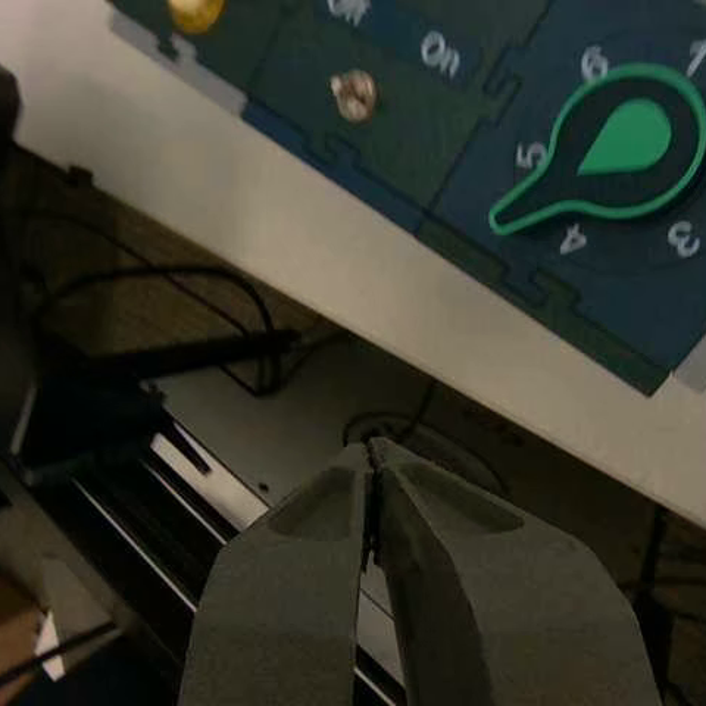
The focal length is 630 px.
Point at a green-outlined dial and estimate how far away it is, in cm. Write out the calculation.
Pixel: (628, 138)
Edges: (552, 128), (664, 206)
Size in pixels = √((664 − 552)² + (206 − 128)²) = 136 px
Real size ≈ 4.0 cm
Depth = focal length × real size / size in pixels = 630 × 4.0 / 136 = 18.5 cm
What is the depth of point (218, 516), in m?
0.42
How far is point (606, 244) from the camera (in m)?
0.20
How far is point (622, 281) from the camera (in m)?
0.20
